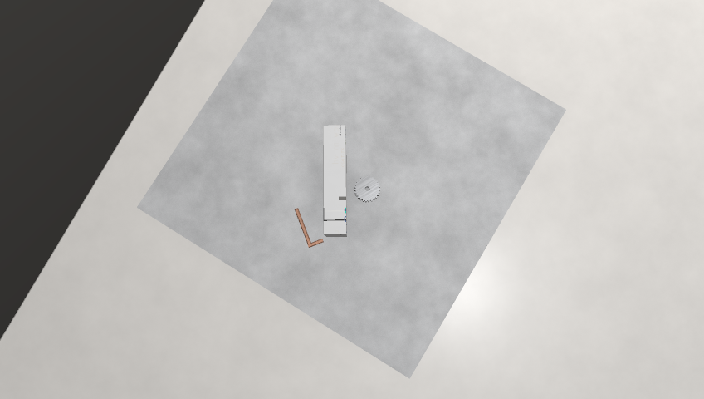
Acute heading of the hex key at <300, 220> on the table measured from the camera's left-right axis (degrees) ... 69
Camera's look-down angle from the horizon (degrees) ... 84
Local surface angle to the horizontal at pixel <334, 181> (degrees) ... 0
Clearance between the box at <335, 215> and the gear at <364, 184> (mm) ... 10
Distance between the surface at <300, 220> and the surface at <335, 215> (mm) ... 93
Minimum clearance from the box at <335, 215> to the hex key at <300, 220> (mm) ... 6
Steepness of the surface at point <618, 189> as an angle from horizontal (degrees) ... 0
